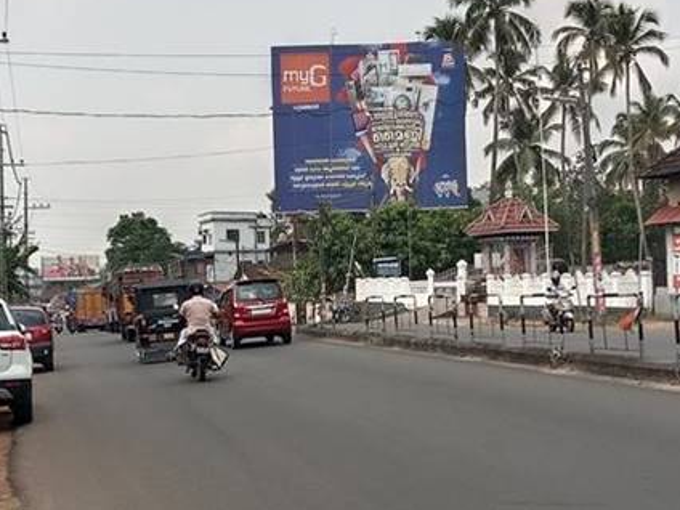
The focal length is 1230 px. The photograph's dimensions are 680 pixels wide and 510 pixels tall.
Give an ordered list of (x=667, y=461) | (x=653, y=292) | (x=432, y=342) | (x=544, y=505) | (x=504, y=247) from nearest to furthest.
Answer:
(x=544, y=505) < (x=667, y=461) < (x=432, y=342) < (x=653, y=292) < (x=504, y=247)

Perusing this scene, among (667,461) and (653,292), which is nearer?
(667,461)

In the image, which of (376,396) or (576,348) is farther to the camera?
(576,348)

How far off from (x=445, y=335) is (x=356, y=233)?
25.2 metres

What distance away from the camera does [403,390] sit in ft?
56.7

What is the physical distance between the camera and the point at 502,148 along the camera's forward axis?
61573mm

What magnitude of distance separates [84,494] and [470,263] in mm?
53427

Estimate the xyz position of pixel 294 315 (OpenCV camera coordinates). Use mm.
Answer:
(-1834, 2414, 49440)

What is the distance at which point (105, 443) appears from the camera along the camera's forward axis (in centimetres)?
1312

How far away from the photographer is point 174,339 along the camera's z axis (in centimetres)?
2930

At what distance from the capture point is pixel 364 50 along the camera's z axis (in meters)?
48.1

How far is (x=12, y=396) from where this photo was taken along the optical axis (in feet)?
49.0

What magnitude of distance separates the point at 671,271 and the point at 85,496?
2853 centimetres

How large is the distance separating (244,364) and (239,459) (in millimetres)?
13670

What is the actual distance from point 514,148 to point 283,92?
17697 mm

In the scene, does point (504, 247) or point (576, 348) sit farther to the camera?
point (504, 247)

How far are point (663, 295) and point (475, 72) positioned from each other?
25.9m

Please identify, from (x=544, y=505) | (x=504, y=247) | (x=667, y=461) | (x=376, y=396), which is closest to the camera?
(x=544, y=505)

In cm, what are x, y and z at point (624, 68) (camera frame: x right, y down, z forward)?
(1239, -813, 5406)

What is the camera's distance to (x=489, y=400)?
15.5 metres

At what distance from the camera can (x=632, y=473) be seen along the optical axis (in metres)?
9.51

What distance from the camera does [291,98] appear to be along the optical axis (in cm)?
4700

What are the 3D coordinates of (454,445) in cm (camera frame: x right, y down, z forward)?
(107, 177, 1148)
